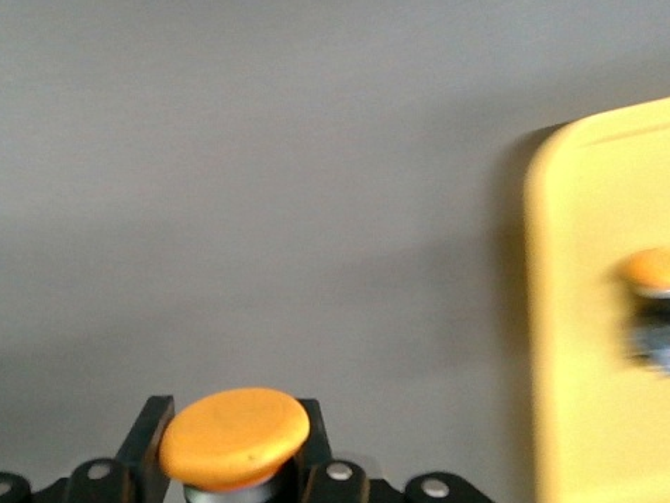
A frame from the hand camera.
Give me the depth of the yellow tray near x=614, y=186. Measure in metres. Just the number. 0.335
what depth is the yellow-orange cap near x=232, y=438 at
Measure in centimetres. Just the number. 13.6
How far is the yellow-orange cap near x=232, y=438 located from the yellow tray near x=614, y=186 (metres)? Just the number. 0.314
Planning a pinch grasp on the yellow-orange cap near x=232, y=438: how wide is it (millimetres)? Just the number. 39
